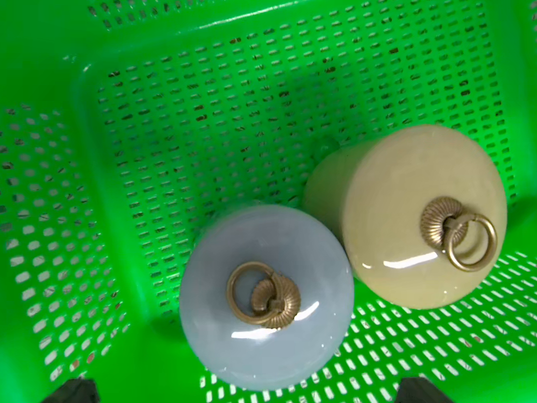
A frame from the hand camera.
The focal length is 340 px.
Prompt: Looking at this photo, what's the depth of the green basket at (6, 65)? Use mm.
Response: Around 158 mm

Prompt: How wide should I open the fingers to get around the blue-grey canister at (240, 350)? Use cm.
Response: Around 7.4 cm

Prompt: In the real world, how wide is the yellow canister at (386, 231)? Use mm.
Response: Around 80 mm

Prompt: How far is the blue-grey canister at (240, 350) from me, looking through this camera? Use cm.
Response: Around 14.1 cm

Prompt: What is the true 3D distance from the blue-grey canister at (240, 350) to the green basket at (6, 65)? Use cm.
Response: Around 16.3 cm

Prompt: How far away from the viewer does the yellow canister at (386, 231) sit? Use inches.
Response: Around 5.9 in

